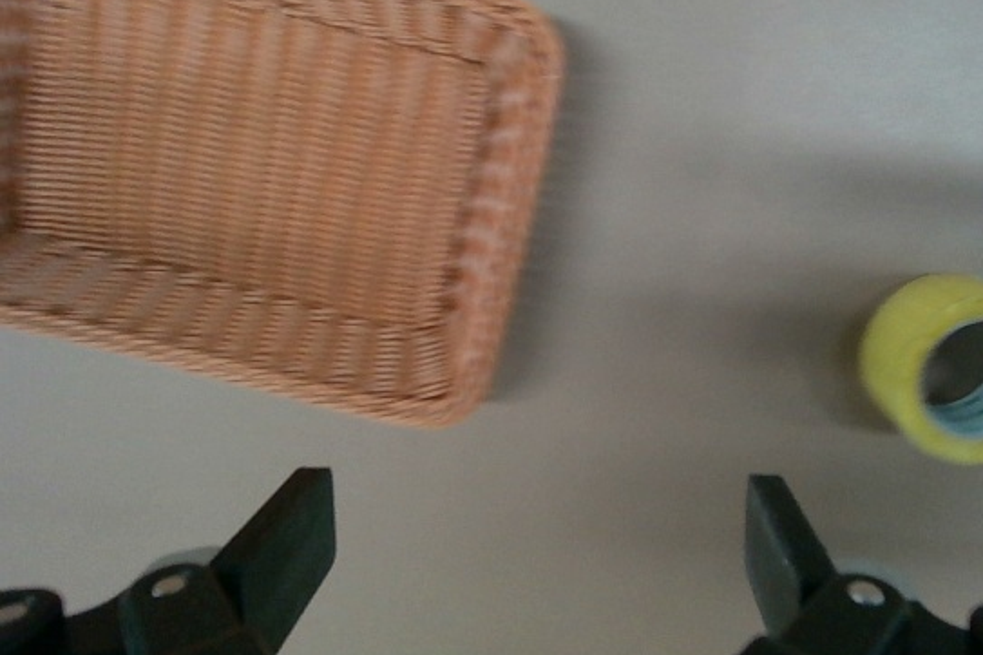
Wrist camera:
**Say the gripper slides left. Does it end up farther from the brown wicker basket located at (x=276, y=134)? (Y/N)**
N

**Say the robot moves its gripper 10 cm forward in the direction it's pointing. Would the fingertips end up short of where they'd be level with the brown wicker basket located at (x=276, y=134)? (Y/N)**
Y

